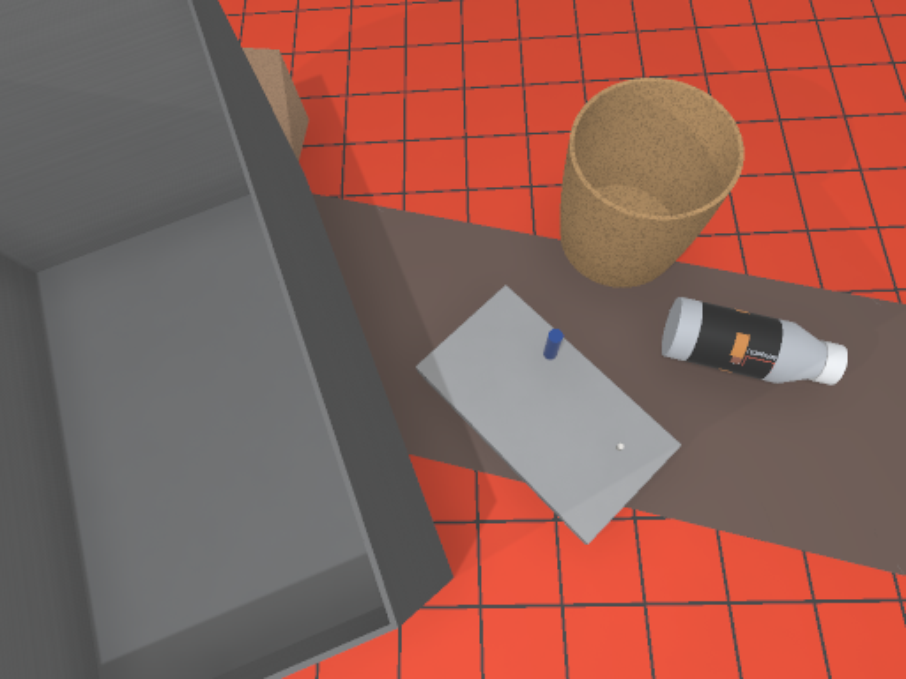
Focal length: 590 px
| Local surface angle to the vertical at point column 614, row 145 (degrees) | 4 |
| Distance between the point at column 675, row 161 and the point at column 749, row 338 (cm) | 15.1 |
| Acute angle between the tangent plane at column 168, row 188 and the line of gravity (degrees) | 0 |
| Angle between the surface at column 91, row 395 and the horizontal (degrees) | 0 |
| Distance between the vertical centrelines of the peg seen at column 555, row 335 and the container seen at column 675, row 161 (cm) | 12.7 |
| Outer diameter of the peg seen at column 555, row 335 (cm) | 1.1 |
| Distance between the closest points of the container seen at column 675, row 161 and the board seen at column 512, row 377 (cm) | 5.4 |
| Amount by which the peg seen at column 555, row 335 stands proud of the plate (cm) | 4.0 |
